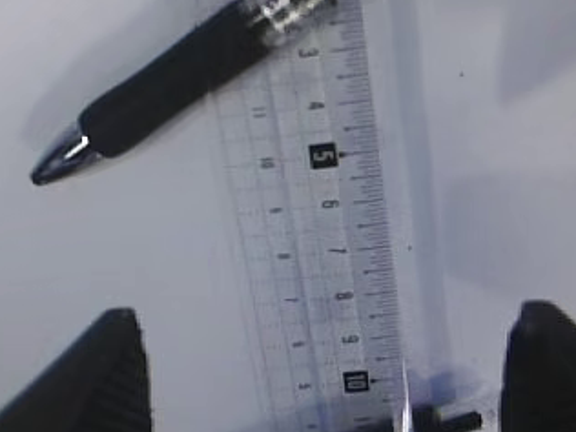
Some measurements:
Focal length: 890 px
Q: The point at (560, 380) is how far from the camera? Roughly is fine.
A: 10 cm
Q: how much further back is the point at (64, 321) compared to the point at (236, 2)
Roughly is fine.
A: 4 cm
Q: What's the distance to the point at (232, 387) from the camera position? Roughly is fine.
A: 20 cm
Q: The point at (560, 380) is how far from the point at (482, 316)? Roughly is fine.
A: 10 cm
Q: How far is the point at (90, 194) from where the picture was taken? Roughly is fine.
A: 18 cm
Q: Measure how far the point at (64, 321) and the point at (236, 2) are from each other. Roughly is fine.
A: 8 cm
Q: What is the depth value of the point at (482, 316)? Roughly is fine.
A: 19 cm
